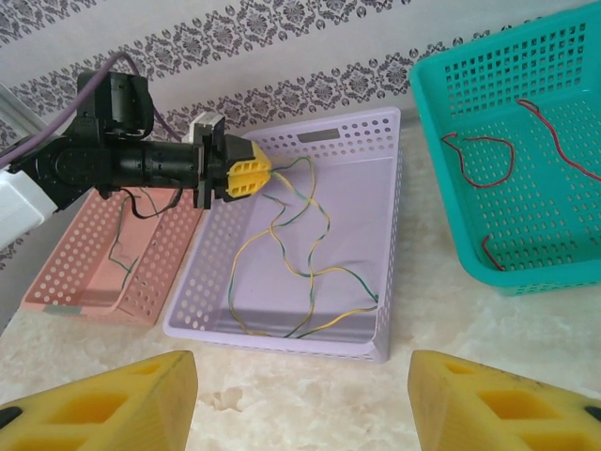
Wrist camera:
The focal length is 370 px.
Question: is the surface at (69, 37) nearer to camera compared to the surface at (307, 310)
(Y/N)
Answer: N

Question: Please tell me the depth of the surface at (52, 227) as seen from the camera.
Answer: 82.3 centimetres

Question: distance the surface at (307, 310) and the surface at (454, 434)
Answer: 39.9 centimetres

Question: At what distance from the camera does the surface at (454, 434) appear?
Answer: 6.7 centimetres

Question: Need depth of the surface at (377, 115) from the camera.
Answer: 50.9 centimetres

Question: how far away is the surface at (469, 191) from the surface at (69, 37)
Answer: 67.7 centimetres

